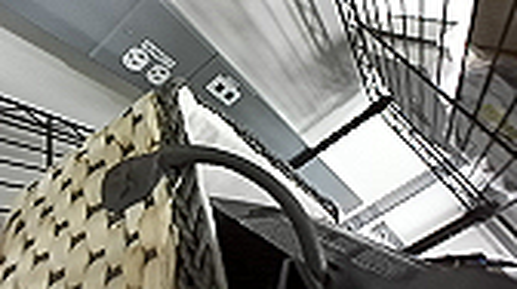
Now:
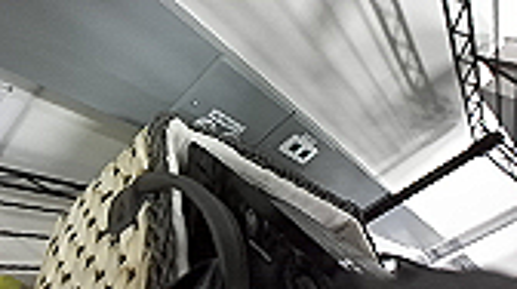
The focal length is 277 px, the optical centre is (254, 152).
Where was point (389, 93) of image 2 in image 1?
[301, 53]
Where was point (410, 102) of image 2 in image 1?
[320, 65]
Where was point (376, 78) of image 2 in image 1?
[289, 37]
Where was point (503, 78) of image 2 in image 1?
[378, 42]
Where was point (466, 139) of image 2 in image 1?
[366, 103]
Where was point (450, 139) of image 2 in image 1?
[357, 104]
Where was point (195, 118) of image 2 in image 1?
[130, 47]
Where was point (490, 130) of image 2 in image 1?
[382, 93]
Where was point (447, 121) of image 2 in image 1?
[352, 86]
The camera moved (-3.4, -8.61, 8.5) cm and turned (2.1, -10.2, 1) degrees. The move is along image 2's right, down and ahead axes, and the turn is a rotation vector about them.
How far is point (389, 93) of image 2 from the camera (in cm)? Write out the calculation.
In image 1: (301, 53)
Lens distortion: small
With the camera's turn undone = (301, 53) rotated by (-2.1, 10.2, -1) degrees = (351, 59)
Shift in x = 351 - 389 = -38 px
Pixels from centre = 351 - 254 = 97 px
Depth = (focal length * move right - pixels from centre * move ahead) / shift = (277 * (-3.4) - 97 * 8.5) / (-38) = (-941.8 - 824.5) / (-38) = -1766.3 / (-38) = 46.5 cm
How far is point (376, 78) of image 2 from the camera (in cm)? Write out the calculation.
In image 1: (289, 37)
Lens distortion: small
With the camera's turn undone = (289, 37) rotated by (-2.1, 10.2, -1) degrees = (338, 44)
Shift in x = 338 - 376 = -38 px
Pixels from centre = 338 - 254 = 84 px
Depth = (focal length * move right - pixels from centre * move ahead) / shift = (277 * (-3.4) - 84 * 8.5) / (-38) = (-941.8 - 714) / (-38) = -1655.8 / (-38) = 43.6 cm
